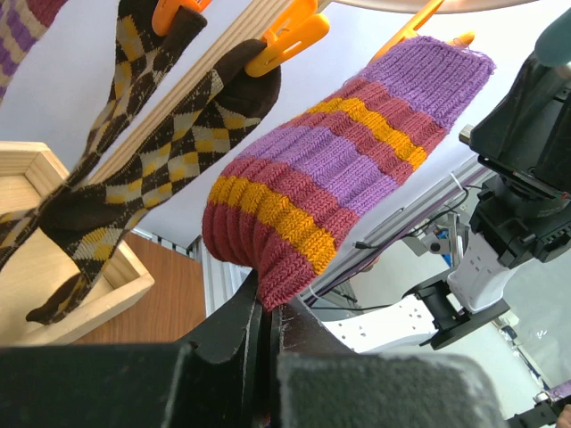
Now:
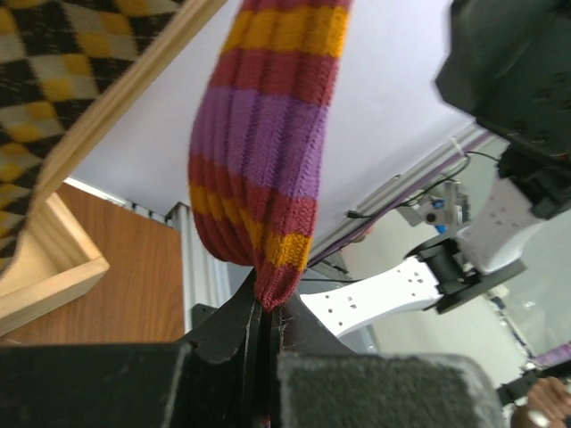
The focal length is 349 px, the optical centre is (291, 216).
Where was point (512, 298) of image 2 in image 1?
[523, 327]
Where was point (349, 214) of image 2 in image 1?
[357, 245]
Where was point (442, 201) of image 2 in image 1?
[447, 230]
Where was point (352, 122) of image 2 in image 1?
hidden
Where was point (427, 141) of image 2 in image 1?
[429, 176]
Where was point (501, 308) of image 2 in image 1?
[513, 338]
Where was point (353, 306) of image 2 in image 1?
[363, 334]
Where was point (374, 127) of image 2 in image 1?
hidden
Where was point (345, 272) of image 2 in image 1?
[354, 301]
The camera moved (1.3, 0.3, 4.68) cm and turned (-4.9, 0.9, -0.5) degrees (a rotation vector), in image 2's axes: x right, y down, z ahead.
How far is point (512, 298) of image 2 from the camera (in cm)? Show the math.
Match in image 1: (523, 327)
Lens distortion: small
Without the rotation = (523, 327) rotated by (4.9, -0.9, 0.5) degrees = (509, 296)
Parallax in x = 509 - 512 = -3 px, too small to triangulate
Depth ≈ 210.5 cm
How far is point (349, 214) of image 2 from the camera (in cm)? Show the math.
Match in image 1: (357, 245)
Lens distortion: small
Without the rotation = (357, 245) rotated by (4.9, -0.9, 0.5) degrees = (351, 216)
Parallax in x = 351 - 349 = 2 px, too small to triangulate
Depth ≈ 70.1 cm
